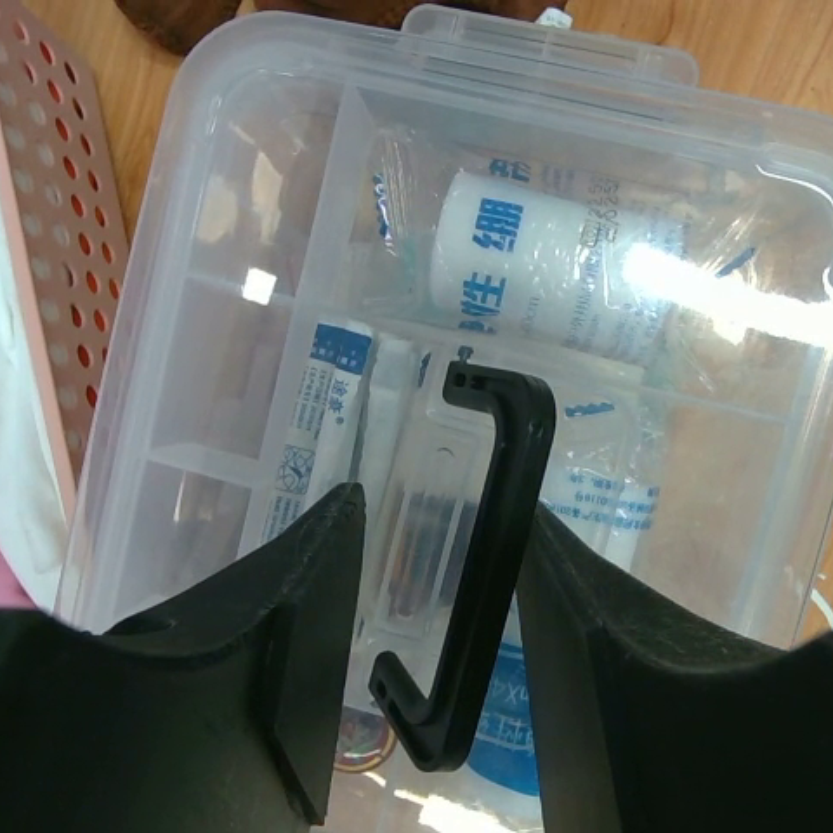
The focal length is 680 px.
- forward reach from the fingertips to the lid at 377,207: 6 centimetres
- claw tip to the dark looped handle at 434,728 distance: 5 centimetres
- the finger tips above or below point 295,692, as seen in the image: Above
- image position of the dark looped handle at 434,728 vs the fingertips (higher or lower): Lower
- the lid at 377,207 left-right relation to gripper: Left
